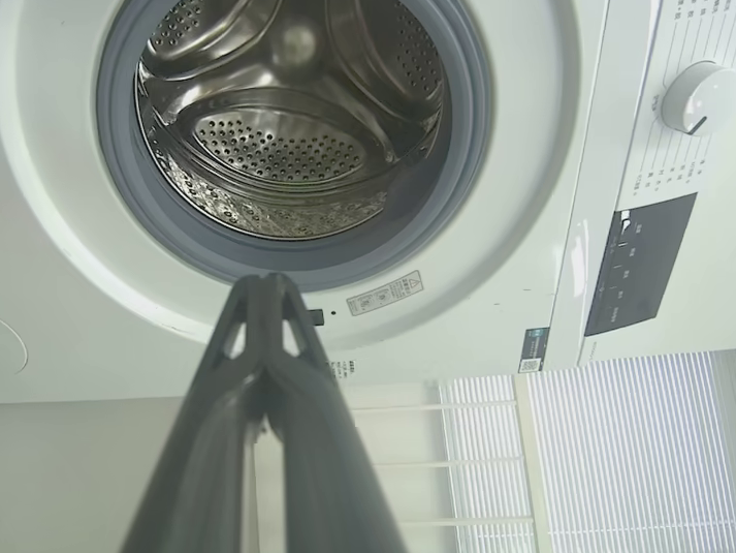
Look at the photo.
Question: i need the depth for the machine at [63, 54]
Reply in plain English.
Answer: 0.375m.

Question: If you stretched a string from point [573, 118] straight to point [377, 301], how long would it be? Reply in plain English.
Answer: Approximately 0.253m.

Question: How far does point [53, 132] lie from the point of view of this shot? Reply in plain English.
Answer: Looks like 0.410m.

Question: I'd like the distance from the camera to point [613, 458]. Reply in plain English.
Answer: About 2.061m from the camera.

